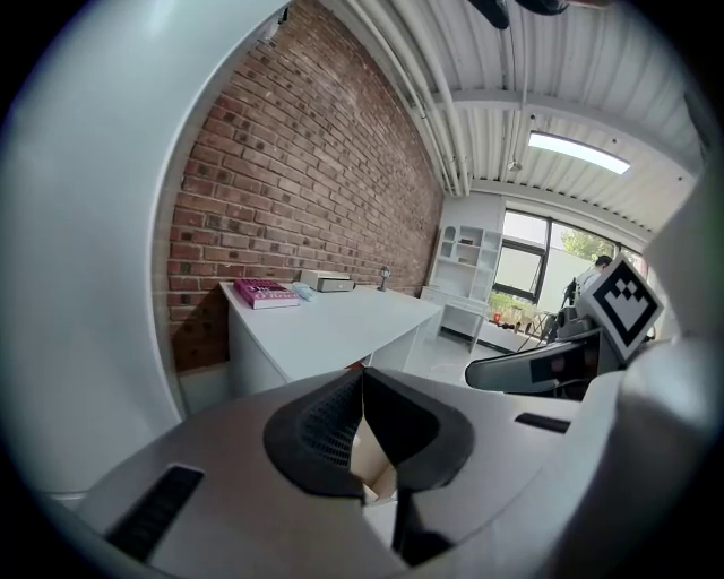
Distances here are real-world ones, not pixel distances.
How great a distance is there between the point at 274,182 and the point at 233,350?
710 millimetres

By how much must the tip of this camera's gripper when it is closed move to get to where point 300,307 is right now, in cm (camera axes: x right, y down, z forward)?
(-20.9, 0.9, 43.8)

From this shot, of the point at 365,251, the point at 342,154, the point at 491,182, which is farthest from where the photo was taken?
the point at 491,182

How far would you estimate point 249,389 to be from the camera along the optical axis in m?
0.462

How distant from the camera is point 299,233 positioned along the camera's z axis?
2.655 ft

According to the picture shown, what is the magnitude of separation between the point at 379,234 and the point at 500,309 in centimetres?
300.9

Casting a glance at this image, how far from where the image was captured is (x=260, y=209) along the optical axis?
619mm

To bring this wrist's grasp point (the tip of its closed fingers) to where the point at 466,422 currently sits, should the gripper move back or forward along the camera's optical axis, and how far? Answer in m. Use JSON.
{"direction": "back", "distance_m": 0.067}

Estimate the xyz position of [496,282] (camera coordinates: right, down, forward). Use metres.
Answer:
(2.627, -0.119, 2.827)

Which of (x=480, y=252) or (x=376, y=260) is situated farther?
(x=480, y=252)

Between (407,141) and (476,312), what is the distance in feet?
7.846

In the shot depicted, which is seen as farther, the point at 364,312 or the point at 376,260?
the point at 376,260

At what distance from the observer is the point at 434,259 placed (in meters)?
2.935

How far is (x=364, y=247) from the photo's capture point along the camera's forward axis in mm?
1298

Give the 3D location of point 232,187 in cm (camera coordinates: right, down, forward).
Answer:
(-48.1, -38.0, 49.7)

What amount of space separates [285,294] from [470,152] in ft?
10.399

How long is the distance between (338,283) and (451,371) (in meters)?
1.722

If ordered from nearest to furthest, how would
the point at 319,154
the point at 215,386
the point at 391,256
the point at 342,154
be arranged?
1. the point at 215,386
2. the point at 319,154
3. the point at 342,154
4. the point at 391,256

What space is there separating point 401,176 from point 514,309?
3.150 meters

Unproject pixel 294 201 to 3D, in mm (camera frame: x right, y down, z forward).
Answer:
(-315, -411, 733)

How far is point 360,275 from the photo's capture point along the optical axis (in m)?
1.356

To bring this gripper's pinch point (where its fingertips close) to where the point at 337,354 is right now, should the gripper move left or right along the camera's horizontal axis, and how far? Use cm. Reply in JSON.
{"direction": "left", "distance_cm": 5.6}

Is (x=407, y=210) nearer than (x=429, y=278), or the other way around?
(x=407, y=210)

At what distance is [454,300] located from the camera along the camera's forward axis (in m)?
2.408

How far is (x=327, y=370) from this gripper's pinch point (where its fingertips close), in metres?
0.201

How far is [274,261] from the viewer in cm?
74.2

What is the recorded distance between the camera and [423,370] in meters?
1.640
